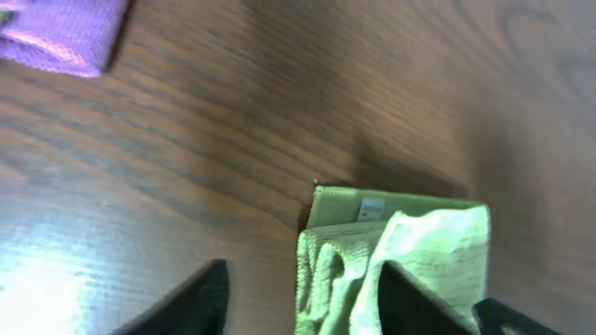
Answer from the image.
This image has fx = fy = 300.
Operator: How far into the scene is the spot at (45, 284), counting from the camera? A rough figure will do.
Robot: Depth: 6 inches.
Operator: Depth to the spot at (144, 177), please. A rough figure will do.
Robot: About 6 inches from the camera.
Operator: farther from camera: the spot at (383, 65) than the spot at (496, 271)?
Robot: No
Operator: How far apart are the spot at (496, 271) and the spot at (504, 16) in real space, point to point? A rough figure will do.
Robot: 10 inches
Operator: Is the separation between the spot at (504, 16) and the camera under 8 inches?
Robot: No
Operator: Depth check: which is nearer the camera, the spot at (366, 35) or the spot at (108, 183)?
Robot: I'd say the spot at (108, 183).
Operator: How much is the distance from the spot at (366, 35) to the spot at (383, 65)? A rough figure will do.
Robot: That's roughly 1 inch.
